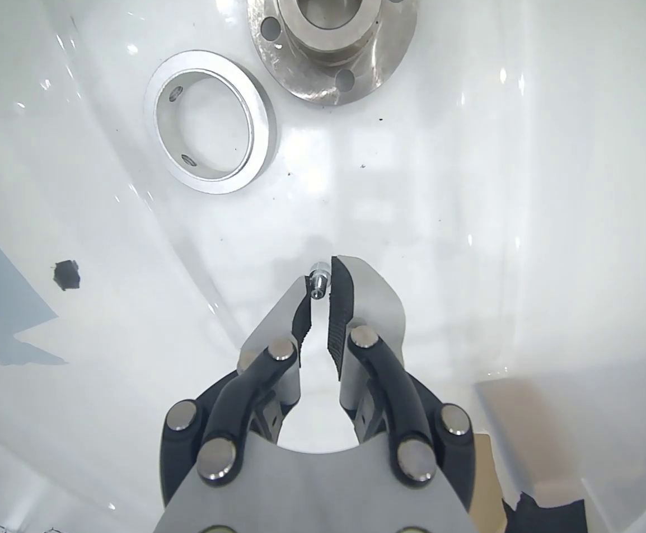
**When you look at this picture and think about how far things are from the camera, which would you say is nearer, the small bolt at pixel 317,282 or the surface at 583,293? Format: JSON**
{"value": "small bolt at pixel 317,282"}

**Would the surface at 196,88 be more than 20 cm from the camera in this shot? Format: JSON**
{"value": false}

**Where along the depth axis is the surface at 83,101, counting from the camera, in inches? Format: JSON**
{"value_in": 4.7}

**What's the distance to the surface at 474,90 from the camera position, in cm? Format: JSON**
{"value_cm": 10.6}

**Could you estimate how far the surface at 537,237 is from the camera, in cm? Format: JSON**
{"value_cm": 13.6}

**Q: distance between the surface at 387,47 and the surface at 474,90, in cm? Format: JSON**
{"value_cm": 4.1}

